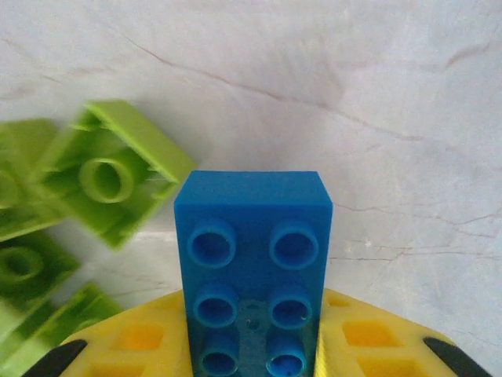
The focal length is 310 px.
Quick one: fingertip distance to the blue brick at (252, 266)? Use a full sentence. The straight-line distance between the gripper tips and the blue brick at (252, 266) is 3.3 centimetres.
